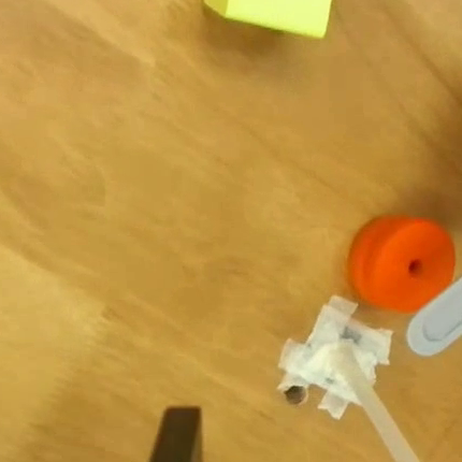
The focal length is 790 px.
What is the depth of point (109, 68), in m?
0.258
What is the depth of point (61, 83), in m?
0.255
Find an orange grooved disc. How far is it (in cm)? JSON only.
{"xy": [401, 262], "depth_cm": 30.0}
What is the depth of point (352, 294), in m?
0.321
